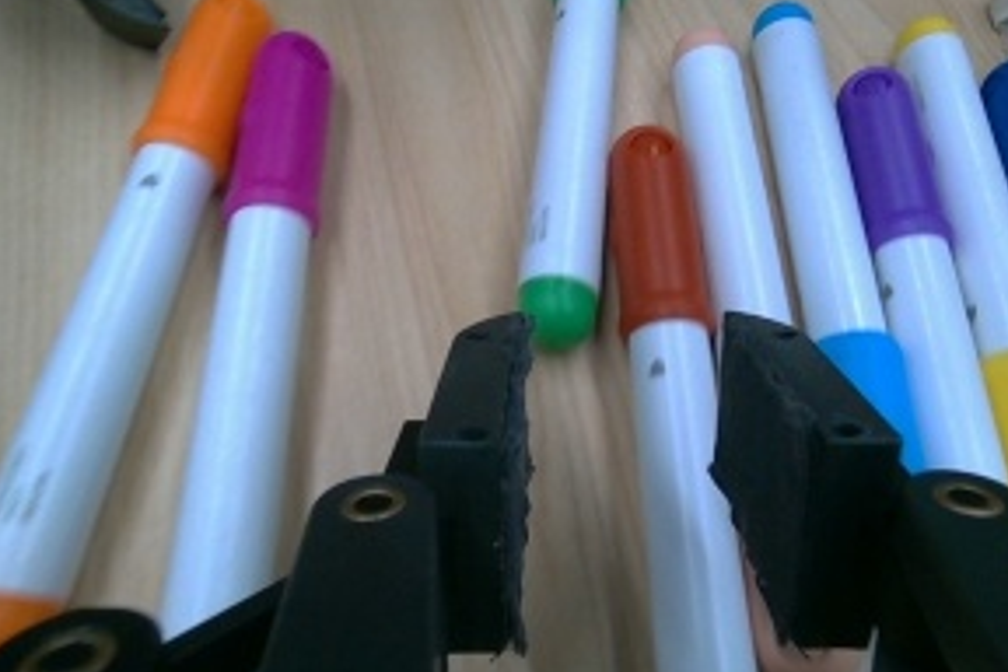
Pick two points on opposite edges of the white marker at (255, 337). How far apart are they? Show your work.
Physical size ~ 1.4 cm
Edges: (212, 331), (295, 344)
Size in the image = sqrt((295 - 212)**2 + (344 - 331)**2) = 84 px
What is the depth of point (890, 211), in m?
0.149
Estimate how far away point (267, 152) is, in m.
0.141
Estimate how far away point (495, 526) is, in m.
0.069
